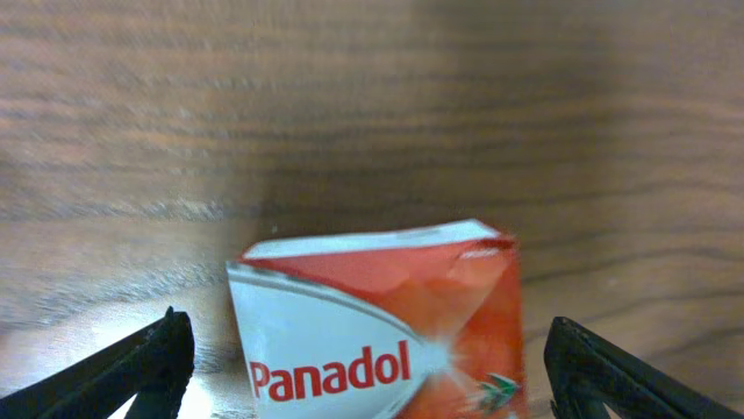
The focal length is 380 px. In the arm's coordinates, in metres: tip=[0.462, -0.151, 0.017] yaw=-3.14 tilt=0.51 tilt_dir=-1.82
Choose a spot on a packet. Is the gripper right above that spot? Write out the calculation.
Packet: pixel (378, 312)
Where the gripper would land: (367, 346)
Error right in the picture ≈ 0.001 m
Error up in the picture ≈ 0.011 m
Picture right, in the arm's axes = (cos(yaw), sin(yaw)) = (cos(-3.14), sin(-3.14)) = (-1.000, -0.002)
Picture up, in the arm's axes = (-sin(yaw), cos(yaw)) = (0.002, -1.000)
Move = error right * picture right + error up * picture up = 0.001 * (-1.000, -0.002) + 0.011 * (0.002, -1.000) = (-0.001, -0.011) m
New position = tip + move = (0.462, -0.151) + (-0.001, -0.011) = (0.461, -0.162) m
Distance to move = sqrt((-0.001)^2 + (-0.011)^2) = 0.011 m
Lined up (within 0.02 m)? 0.011 < 0.02, so yes
